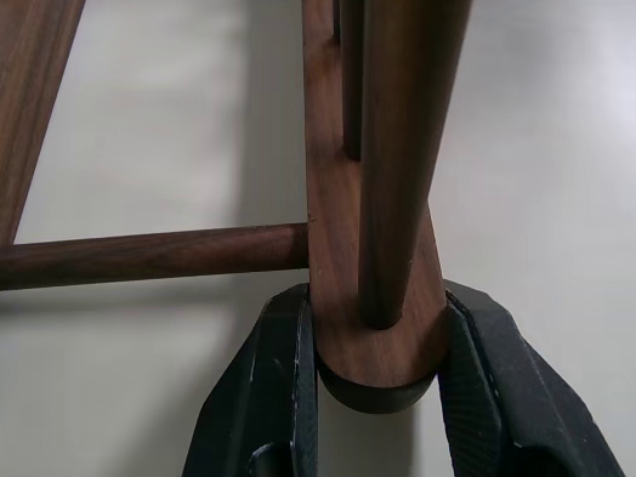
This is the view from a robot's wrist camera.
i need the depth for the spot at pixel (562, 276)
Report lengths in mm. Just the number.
118
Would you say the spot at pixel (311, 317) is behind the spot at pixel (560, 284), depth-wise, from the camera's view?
no
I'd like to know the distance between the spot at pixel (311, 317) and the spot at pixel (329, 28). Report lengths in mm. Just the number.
84
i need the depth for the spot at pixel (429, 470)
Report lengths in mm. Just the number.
92
